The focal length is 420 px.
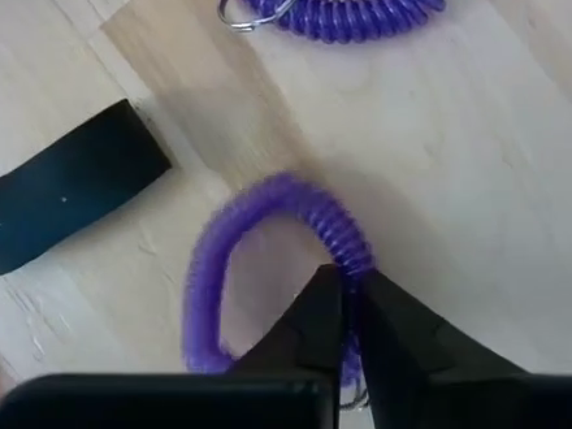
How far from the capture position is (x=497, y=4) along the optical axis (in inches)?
3.94

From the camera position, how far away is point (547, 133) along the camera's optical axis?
0.10 meters

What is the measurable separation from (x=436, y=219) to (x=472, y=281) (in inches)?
0.72

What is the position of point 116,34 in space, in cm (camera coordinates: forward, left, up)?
(11.4, 4.5, 4.8)

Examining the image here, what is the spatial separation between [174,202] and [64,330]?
0.158 feet

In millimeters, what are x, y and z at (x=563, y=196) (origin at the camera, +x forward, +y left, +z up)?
(100, -68, 4)

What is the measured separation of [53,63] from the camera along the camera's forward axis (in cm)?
11.7

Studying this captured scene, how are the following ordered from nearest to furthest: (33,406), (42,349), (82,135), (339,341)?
1. (33,406)
2. (339,341)
3. (82,135)
4. (42,349)

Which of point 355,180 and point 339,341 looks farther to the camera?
point 355,180

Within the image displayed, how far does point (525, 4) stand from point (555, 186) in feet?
0.15

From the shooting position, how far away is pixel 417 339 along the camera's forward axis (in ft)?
0.22

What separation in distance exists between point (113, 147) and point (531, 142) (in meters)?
0.10

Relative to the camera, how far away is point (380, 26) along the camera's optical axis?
0.10 m

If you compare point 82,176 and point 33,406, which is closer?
point 33,406

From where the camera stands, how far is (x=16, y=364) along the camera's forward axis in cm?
12.1

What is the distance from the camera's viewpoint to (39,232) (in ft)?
0.34

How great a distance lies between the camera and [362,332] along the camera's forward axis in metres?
0.09

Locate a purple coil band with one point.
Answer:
[265,263]
